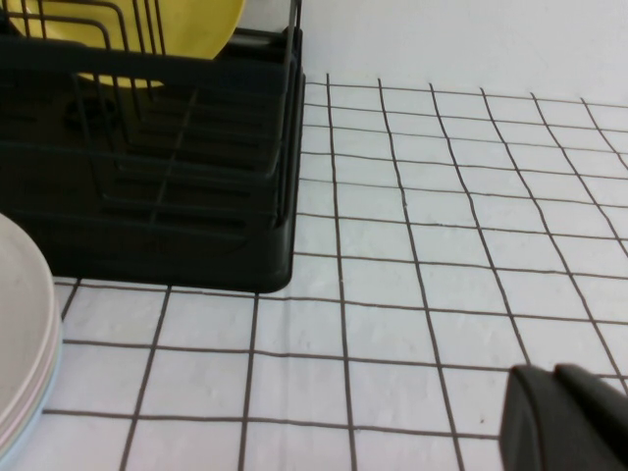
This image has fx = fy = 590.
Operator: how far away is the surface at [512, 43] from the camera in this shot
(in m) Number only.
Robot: 0.587
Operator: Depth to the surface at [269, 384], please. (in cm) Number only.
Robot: 32.0
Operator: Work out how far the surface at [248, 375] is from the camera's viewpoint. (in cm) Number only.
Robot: 32.2
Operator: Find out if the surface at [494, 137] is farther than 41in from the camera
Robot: no
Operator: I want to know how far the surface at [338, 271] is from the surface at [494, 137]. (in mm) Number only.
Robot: 246
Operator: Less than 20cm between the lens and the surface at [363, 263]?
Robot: no
